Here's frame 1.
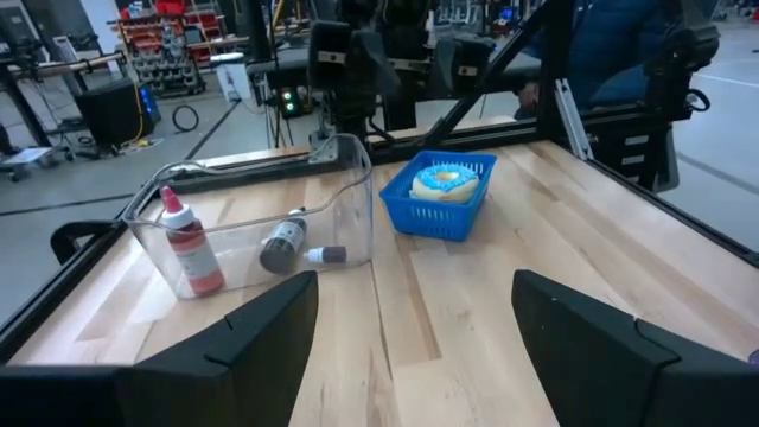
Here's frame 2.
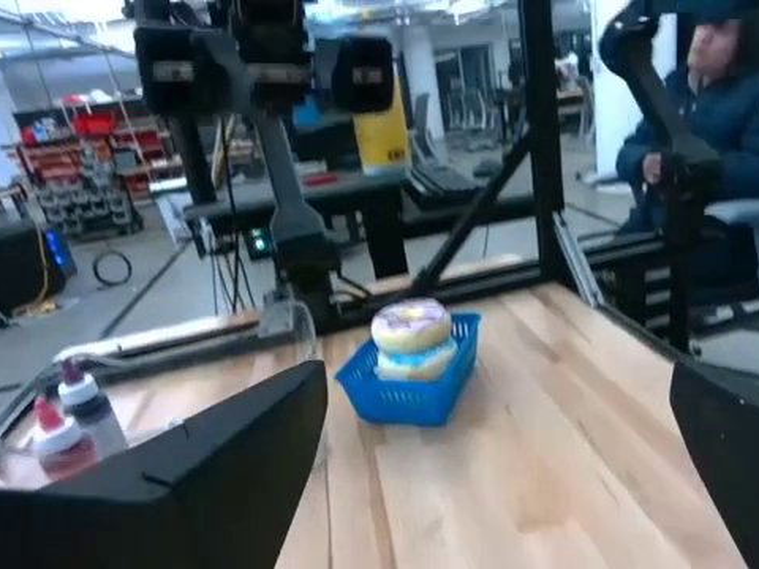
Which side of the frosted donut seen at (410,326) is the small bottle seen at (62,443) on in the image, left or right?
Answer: left
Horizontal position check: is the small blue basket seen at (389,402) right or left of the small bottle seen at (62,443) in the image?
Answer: right
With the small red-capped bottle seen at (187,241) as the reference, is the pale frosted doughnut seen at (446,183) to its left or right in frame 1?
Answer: right
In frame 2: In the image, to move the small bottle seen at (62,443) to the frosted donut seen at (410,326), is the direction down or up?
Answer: up
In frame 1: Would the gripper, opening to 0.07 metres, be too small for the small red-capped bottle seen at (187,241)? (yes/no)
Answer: no
